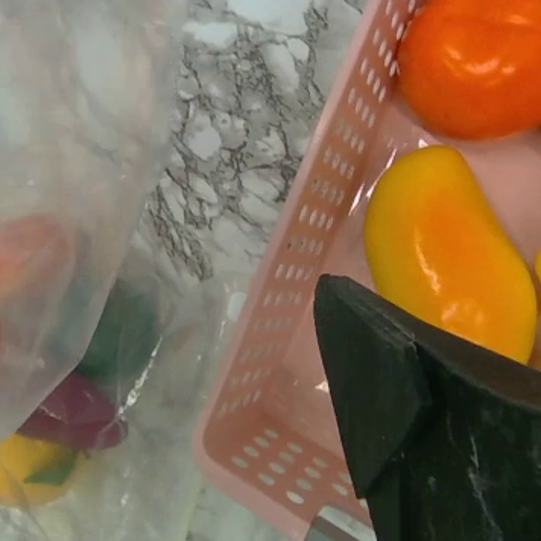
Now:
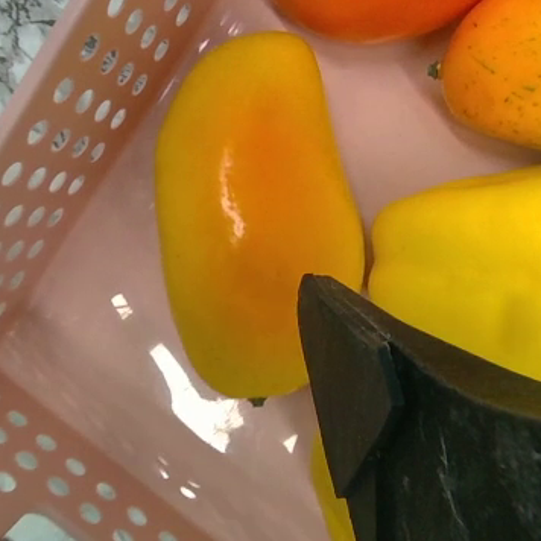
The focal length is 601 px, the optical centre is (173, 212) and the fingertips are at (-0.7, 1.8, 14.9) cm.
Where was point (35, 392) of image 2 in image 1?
[301, 431]
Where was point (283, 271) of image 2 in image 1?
[475, 306]
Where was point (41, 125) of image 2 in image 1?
[293, 237]
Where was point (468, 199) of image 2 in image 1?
out of view
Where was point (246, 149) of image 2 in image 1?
[429, 227]
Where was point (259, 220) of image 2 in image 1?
[449, 273]
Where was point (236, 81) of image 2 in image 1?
[411, 184]
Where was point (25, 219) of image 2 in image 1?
[283, 301]
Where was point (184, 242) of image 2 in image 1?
[400, 296]
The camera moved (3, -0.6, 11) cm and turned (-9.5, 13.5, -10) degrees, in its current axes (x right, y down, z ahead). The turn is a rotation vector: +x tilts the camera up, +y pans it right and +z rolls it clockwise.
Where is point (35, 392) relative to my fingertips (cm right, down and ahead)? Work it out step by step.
Match in image 1: (301, 431)
Lens distortion: small
With the camera's turn undone = (301, 431) rotated by (9.5, -13.5, 10) degrees = (126, 327)
Parallax in x = 126 − 35 = 91 px
Pixels from centre = 126 − 173 = -47 px
Depth = (focal length × move right − pixels from centre × move ahead) / parallax = (601 × 3 − (-47) × 11) / 91 = (1803 − (-517)) / 91 = 2320 / 91 = 25.5 cm
Right of the camera = (x − centre x) × depth / focal length = (35 − 173) × 25.5 / 601 = -5.9 cm
Down from the camera = (y − centre y) × depth / focal length = (392 − 212) × 25.5 / 601 = 7.6 cm
Offset = (right, down, depth) − fingertips = (-5.9, 7.6, 25.5) − (-0.7, 1.8, 14.9) = (-5.2, 5.8, 10.6) cm
If I closed now, would that point be between the fingertips? no
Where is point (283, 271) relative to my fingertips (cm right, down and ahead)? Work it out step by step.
Match in image 1: (475, 306)
Lens distortion: small
With the camera's turn undone = (475, 306) rotated by (9.5, -13.5, 10) degrees = (301, 237)
Parallax in y = 237 − 271 = -34 px
Pixels from centre = 237 − 212 = 25 px
Depth = (focal length × move down − pixels from centre × move ahead) / parallax = (601 × (-0.6) − 25 × 11) / (-34) = (-360.6 − 275) / (-34) = -635.6 / (-34) = 18.7 cm
Right of the camera = (x − centre x) × depth / focal length = (283 − 173) × 18.7 / 601 = 3.4 cm
Down from the camera = (y − centre y) × depth / focal length = (271 − 212) × 18.7 / 601 = 1.8 cm
Offset = (right, down, depth) − fingertips = (3.4, 1.8, 18.7) − (-0.7, 1.8, 14.9) = (4.1, 0.0, 3.8) cm
If I closed now, would that point be between the fingertips? no
